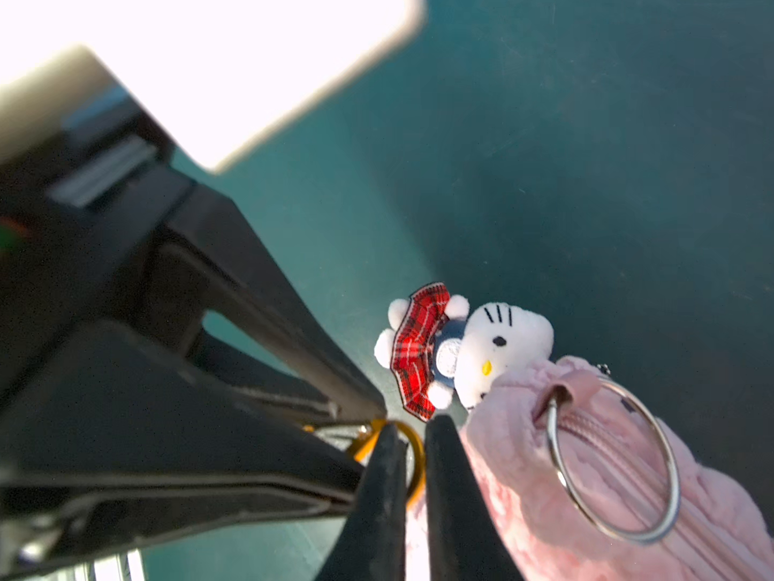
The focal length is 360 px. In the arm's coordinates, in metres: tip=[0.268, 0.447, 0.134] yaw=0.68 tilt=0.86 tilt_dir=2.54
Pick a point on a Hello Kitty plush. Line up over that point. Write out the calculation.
Hello Kitty plush: at (444, 349)
Spot straight below the gripper: (421, 454)
Error right in the picture ≈ -0.010 m (measured in the arm's xy plane; from this camera angle, the point appears right of the landing spot)
Error up in the picture ≈ 0.032 m
Picture right, in the arm's axes = (cos(yaw), sin(yaw)) = (cos(0.68), sin(0.68)) = (0.778, 0.629)
Picture up, in the arm's axes = (-sin(yaw), cos(yaw)) = (-0.629, 0.778)
Move = error right × picture right + error up × picture up = -0.010 × (0.778, 0.629) + 0.032 × (-0.629, 0.778) = (-0.028, 0.019) m
New position = tip + move = (0.268, 0.447) + (-0.028, 0.019) = (0.240, 0.466) m
Length of the move = √((-0.028)² + 0.019²) = 0.034 m
Lined up before moving (within 0.02 m)? 0.034 ≥ 0.02, so no
